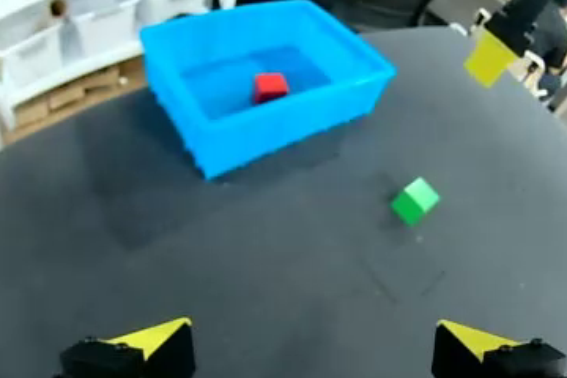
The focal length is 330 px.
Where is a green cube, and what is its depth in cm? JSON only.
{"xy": [416, 199], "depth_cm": 30.1}
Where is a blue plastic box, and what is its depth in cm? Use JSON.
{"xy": [207, 57], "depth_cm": 35.1}
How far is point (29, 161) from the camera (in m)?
0.236
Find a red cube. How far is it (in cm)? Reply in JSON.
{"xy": [270, 84], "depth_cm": 32.5}
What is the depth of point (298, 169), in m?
0.318
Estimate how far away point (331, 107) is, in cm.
32.1
